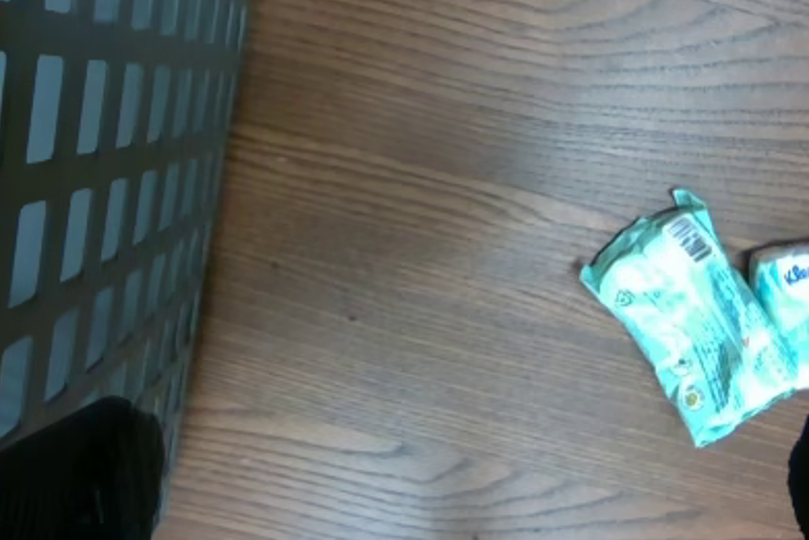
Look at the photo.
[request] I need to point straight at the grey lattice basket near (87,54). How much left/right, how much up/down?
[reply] 99 millimetres to the left, 31 millimetres up
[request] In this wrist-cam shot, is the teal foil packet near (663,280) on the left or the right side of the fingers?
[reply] right
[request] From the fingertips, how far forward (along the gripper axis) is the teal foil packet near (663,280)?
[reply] 233 millimetres
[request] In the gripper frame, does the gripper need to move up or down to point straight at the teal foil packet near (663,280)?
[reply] down
